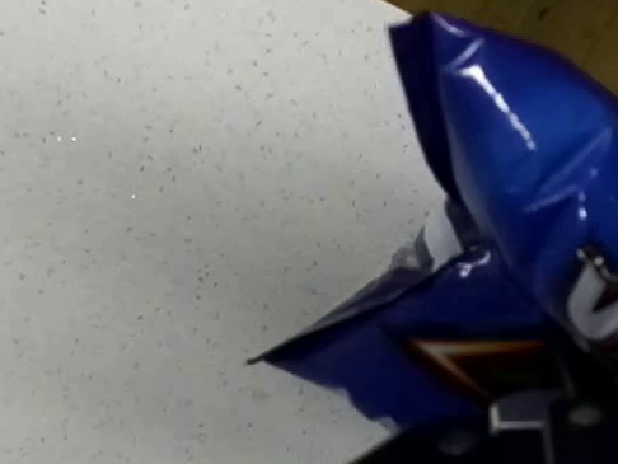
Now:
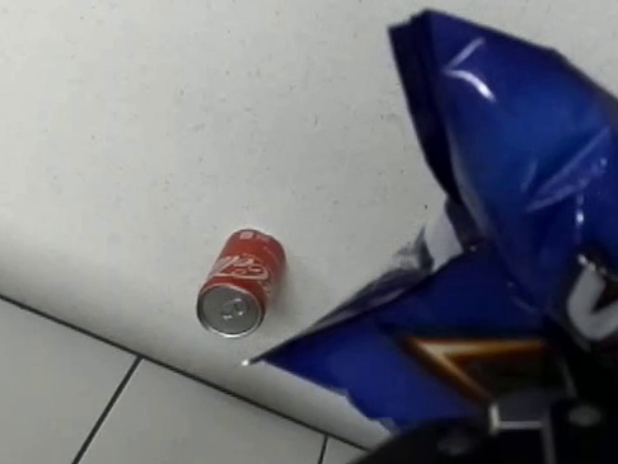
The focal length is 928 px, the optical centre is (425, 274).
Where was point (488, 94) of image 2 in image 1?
moved
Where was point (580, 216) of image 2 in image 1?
moved
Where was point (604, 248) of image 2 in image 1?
moved
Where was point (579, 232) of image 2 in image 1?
moved
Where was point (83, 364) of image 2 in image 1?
out of view
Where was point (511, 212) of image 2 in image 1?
moved
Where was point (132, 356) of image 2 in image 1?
out of view
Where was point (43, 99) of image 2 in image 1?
out of view
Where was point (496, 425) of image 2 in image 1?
on the gripper
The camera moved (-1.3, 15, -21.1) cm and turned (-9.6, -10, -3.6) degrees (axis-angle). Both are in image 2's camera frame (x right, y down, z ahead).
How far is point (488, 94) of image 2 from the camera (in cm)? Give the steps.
In image 1: it moved, so can't triangulate
Estimated depth ≈ 15.0 cm
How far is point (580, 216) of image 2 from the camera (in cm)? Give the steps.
In image 1: it moved, so can't triangulate
Estimated depth ≈ 14.6 cm
